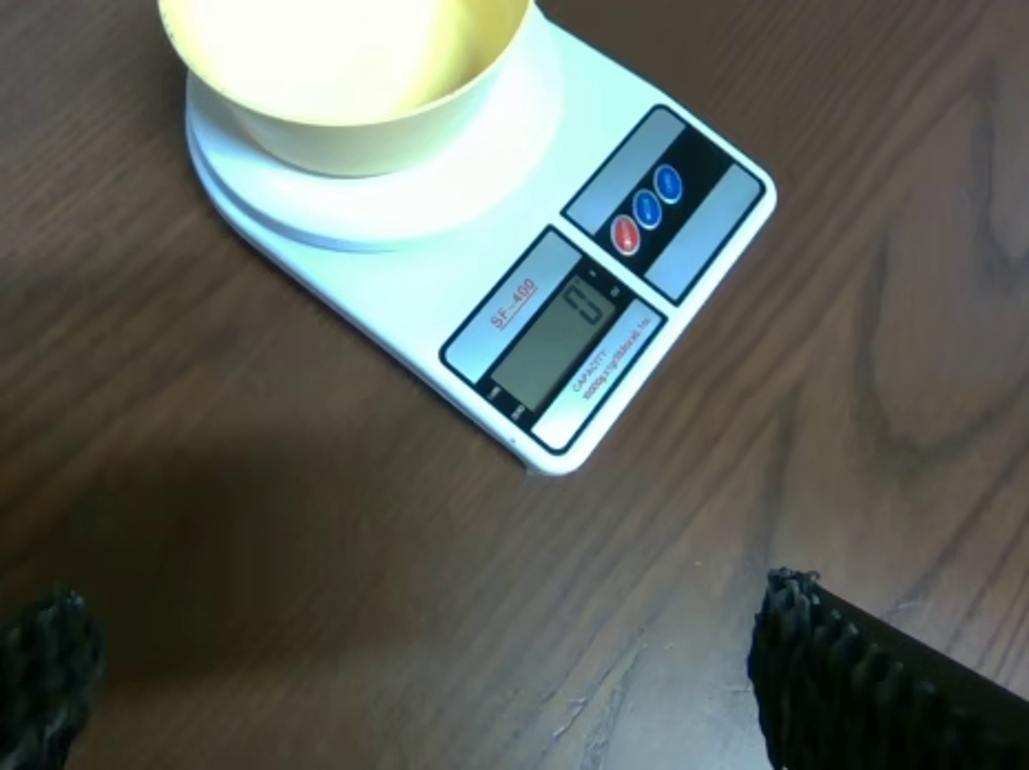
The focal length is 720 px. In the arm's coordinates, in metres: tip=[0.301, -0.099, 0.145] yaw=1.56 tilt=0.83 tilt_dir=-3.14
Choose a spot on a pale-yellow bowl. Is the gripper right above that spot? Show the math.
Pale-yellow bowl: pixel (348, 51)
Where the gripper would land: (429, 643)
Offset right in the picture: about -0.032 m
Offset up in the picture: about 0.203 m
Picture right, in the arm's axes = (cos(yaw), sin(yaw)) = (cos(1.56), sin(1.56)) = (0.011, 1.000)
Picture up, in the arm's axes = (-sin(yaw), cos(yaw)) = (-1.000, 0.011)
Move = offset right * picture right + offset up * picture up = -0.032 * (0.011, 1.000) + 0.203 * (-1.000, 0.011) = (-0.203, -0.030) m
Goal = tip + move = (0.301, -0.099) + (-0.203, -0.030) = (0.098, -0.129) m
Length of the move = sqrt((-0.203)^2 + (-0.030)^2) = 0.205 m
Lined up (within 0.02 m)? 0.205 >= 0.02, so no
